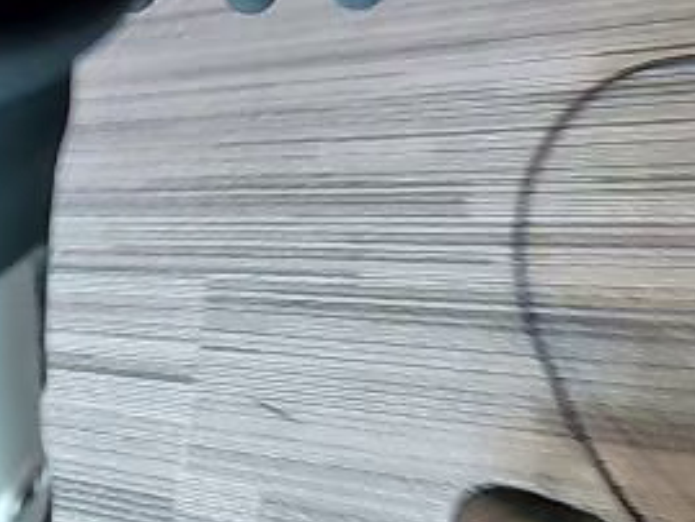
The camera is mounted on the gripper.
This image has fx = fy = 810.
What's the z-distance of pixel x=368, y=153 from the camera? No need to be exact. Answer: About 0.76 metres.
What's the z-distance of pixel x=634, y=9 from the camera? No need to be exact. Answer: About 0.70 metres.
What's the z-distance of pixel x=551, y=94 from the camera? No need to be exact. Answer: About 0.71 metres.
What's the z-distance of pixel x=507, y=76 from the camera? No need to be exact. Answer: About 0.73 metres.
